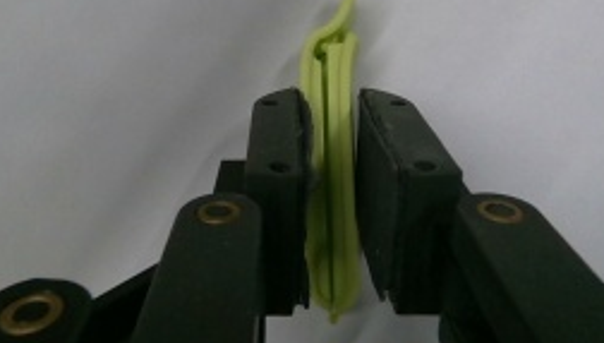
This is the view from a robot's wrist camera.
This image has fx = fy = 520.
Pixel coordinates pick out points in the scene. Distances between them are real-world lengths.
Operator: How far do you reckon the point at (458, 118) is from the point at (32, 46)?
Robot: Approximately 10 cm.
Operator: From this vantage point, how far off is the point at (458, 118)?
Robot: Depth: 11 cm.
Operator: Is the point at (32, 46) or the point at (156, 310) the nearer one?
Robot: That would be the point at (156, 310).
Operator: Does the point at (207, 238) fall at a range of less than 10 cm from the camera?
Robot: yes
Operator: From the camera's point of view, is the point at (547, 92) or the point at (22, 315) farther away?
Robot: The point at (547, 92) is the farther one.
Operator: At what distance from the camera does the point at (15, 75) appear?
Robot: The depth is 12 cm.
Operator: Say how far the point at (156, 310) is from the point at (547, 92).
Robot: My estimate is 9 cm.
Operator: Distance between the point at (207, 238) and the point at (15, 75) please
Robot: Close to 8 cm.
